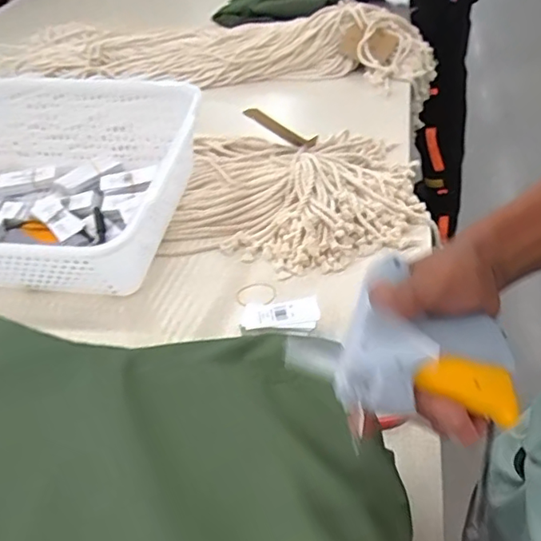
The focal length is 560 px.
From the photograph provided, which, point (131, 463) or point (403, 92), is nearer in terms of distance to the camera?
point (131, 463)

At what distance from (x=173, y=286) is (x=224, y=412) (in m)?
0.36

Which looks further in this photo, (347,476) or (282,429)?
(282,429)

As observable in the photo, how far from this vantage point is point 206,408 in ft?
1.33

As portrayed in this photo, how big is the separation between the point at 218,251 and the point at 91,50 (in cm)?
73.5

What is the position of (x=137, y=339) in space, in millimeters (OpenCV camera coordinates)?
(-155, 82, 681)

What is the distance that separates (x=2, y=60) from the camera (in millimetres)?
1360

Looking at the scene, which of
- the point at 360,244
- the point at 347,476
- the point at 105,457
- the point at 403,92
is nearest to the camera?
the point at 347,476

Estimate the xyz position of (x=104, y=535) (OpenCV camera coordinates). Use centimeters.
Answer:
(-9.6, 15.5, 33.4)

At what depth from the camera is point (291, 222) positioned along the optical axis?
30.86 inches

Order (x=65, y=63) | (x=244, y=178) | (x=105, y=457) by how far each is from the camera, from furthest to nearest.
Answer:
(x=65, y=63) > (x=244, y=178) > (x=105, y=457)

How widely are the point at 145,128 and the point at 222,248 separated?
234 millimetres

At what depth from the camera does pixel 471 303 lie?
327mm

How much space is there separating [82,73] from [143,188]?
54.5 centimetres

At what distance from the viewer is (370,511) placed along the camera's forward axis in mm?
323

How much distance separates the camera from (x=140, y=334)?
0.68 metres

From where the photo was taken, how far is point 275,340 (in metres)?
0.47

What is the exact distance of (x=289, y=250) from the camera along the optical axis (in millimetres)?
751

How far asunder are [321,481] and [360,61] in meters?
1.04

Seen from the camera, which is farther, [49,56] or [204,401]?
[49,56]

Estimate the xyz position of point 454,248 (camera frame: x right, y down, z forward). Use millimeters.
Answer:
(117, -14, 346)

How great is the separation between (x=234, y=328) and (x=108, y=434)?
0.30 metres

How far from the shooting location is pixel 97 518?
343mm
